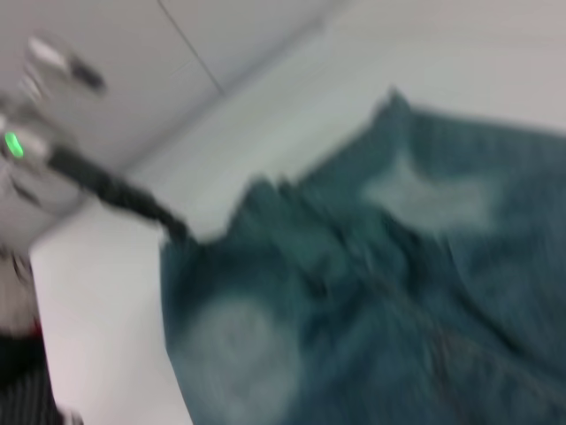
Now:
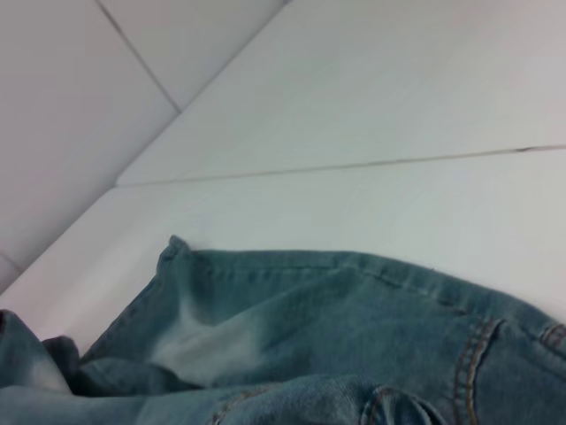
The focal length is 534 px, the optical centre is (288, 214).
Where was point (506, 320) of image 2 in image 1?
out of view
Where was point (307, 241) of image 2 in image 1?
[552, 118]
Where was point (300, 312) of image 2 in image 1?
[541, 191]
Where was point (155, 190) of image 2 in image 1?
[364, 36]
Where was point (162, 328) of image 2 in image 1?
[373, 174]
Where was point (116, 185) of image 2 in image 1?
[322, 27]
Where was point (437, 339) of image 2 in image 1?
out of view
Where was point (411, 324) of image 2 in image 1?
out of view
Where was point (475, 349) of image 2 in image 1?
out of view
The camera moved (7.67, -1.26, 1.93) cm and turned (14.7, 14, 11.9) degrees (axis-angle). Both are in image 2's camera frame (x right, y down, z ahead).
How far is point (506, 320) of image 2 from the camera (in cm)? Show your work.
Match in image 1: out of view, so can't triangulate
Estimated depth ≈ 29.6 cm
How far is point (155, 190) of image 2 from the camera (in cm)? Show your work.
Match in image 1: (364, 36)
Lens distortion: small
Corrected for the turn = (364, 36) rotated by (-14.7, -14, -11.9) degrees = (210, 181)
Parallax in x = 210 - 155 = 55 px
Pixels from centre = 210 - 288 = -78 px
Depth = (focal length * move right - pixels from centre * move ahead) / parallax = (534 * 7.67 - (-78) * 1.93) / 55 = (4095.78 - (-150.54)) / 55 = 4246.32 / 55 = 77.2 cm
